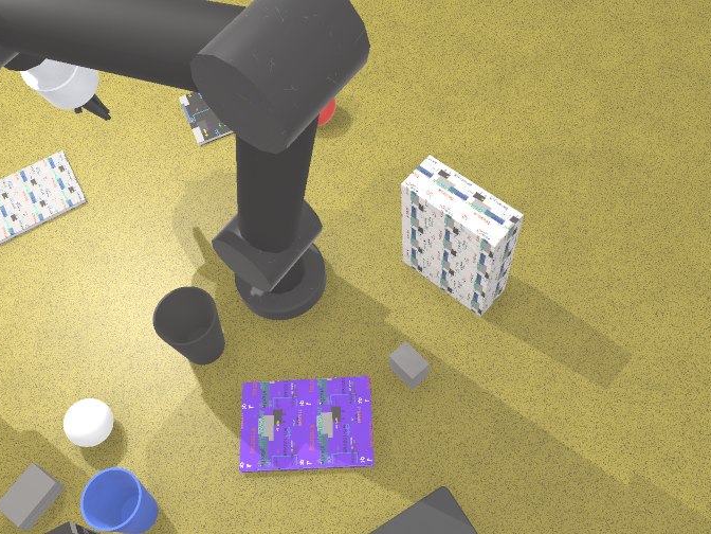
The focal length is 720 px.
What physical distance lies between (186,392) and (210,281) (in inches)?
7.24

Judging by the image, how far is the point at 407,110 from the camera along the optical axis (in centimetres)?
128.2

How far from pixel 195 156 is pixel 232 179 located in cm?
8.8

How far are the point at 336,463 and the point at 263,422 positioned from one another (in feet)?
0.393

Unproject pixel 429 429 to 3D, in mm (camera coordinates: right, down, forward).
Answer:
(103, 227, 1012)

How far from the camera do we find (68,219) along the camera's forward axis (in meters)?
1.222

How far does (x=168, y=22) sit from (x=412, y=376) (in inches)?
22.60

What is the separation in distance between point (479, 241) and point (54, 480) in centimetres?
66.2

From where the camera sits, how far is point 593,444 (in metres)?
0.987

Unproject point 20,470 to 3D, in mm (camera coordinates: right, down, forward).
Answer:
(-477, 290, 1023)

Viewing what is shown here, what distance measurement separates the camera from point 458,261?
3.282 feet

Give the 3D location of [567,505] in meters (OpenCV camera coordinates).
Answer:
(0.278, 0.312, 0.952)

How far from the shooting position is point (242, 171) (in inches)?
30.46

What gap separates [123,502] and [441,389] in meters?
0.468

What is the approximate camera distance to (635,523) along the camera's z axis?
36.87 inches

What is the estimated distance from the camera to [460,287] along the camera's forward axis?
1.059 m

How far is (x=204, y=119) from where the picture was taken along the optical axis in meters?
1.294

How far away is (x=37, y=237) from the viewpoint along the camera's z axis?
3.966 feet

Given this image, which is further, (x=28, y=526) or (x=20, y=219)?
(x=20, y=219)
